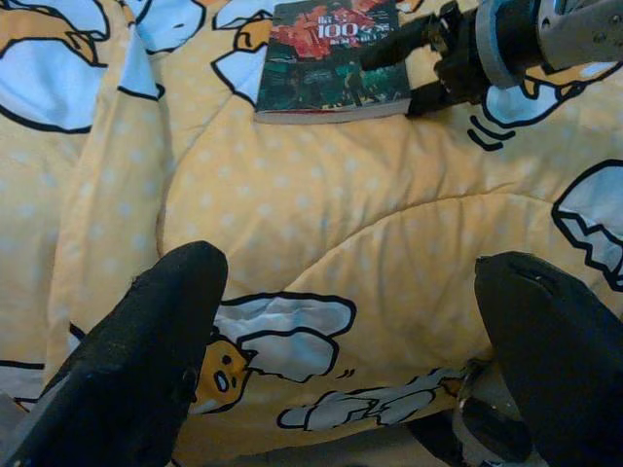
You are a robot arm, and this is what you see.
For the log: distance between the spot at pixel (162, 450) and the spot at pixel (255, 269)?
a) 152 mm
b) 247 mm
b

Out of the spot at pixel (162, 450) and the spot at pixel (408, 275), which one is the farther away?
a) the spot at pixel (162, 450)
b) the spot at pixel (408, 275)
b

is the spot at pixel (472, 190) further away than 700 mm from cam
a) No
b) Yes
a

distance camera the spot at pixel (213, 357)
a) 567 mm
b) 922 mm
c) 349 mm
c

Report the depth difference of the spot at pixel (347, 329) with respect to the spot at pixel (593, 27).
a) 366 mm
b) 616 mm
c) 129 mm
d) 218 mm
c

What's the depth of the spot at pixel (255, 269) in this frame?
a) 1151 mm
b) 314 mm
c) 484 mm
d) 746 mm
b

